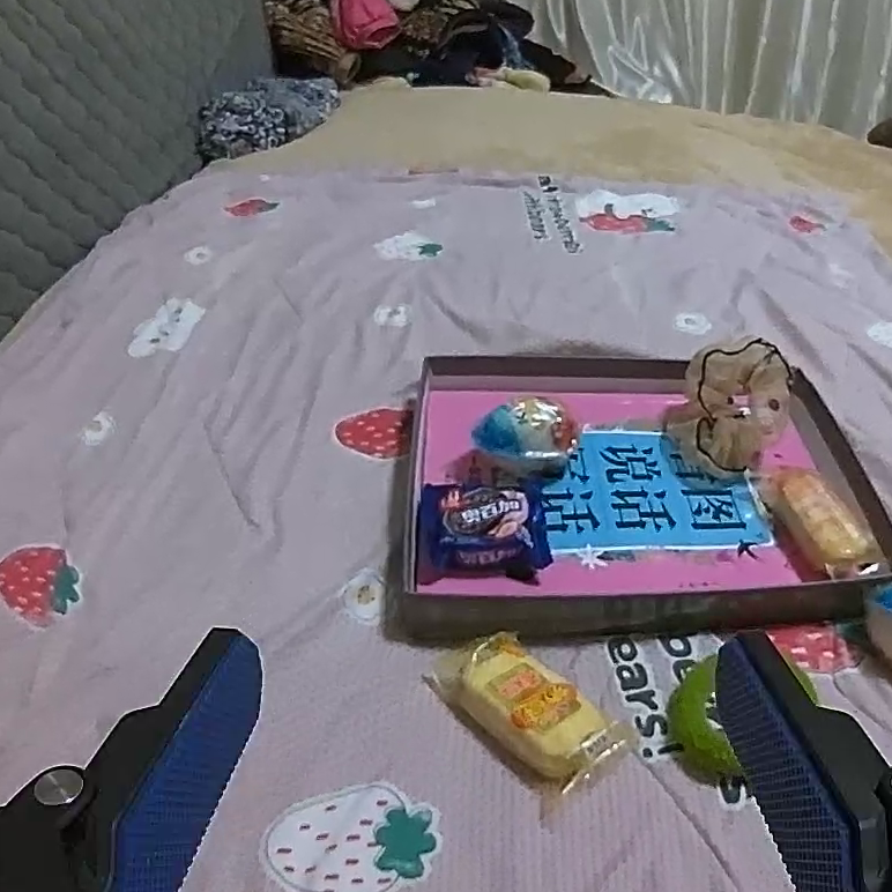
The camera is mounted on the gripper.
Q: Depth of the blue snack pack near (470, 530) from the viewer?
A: about 40.8 cm
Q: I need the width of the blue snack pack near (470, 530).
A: about 7.5 cm
